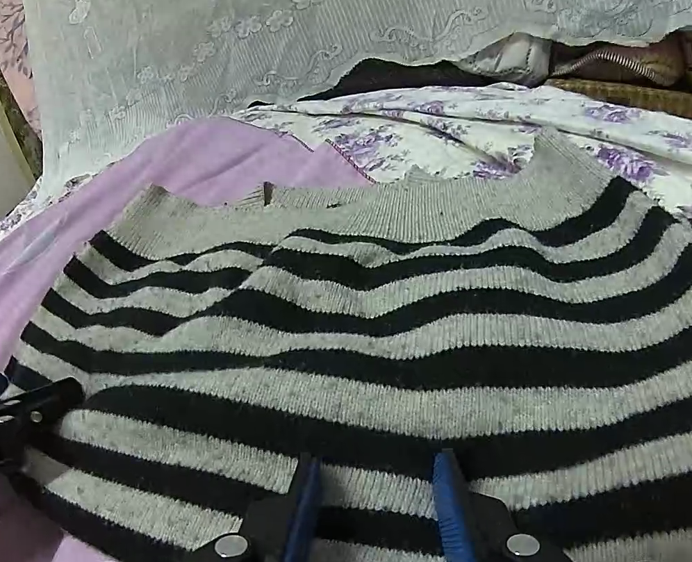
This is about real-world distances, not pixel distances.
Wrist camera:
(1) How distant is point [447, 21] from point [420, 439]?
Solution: roughly 21.3 inches
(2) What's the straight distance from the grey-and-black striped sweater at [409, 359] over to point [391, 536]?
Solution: roughly 2.4 inches
